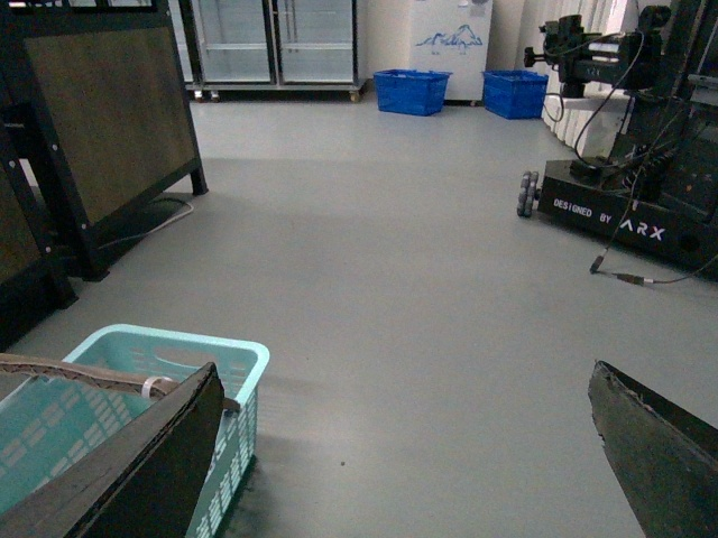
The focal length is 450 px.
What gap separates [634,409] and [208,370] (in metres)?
0.084

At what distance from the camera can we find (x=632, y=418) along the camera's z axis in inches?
3.33

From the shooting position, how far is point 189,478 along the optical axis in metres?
0.085

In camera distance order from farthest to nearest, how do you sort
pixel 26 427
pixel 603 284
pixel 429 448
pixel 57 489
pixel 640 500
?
pixel 603 284 → pixel 429 448 → pixel 26 427 → pixel 640 500 → pixel 57 489

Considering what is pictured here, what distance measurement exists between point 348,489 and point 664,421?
2.170 ft

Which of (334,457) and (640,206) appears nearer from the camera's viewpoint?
(334,457)

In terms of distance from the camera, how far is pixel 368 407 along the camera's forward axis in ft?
2.631

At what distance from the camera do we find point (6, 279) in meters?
0.929

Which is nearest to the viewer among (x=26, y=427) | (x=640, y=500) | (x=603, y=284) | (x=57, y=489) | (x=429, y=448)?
(x=57, y=489)

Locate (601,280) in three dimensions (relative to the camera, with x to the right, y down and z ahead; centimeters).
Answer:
(63.7, 1.7, 116.6)

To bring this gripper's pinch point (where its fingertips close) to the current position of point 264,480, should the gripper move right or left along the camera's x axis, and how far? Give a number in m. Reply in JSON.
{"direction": "left", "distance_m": 0.153}

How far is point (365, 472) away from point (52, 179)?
38.17 inches

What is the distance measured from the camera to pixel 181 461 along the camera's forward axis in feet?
0.263

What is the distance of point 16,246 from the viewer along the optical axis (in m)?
0.951

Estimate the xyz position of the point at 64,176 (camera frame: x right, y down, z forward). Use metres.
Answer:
(-0.697, -0.232, 1.047)

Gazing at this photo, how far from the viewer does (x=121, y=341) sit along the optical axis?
24.78 inches

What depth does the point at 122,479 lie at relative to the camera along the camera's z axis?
0.217 ft

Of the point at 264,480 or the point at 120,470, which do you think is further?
the point at 264,480

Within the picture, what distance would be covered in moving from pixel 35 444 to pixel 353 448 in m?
0.441

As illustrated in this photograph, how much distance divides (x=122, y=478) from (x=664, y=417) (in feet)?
0.298

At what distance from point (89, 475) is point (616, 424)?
0.310 ft

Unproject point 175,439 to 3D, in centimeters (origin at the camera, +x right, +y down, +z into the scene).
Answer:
(-3.2, 2.9, 7.8)

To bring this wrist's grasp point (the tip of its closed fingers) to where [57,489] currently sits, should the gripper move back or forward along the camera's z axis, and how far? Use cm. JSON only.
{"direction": "back", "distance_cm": 3.8}

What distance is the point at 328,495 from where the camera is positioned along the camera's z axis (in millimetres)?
656

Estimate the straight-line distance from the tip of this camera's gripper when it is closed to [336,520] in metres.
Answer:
0.617

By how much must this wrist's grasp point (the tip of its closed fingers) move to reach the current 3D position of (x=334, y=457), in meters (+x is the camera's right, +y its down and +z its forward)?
(-0.047, 0.274, 0.617)

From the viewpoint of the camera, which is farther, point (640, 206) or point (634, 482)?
point (640, 206)
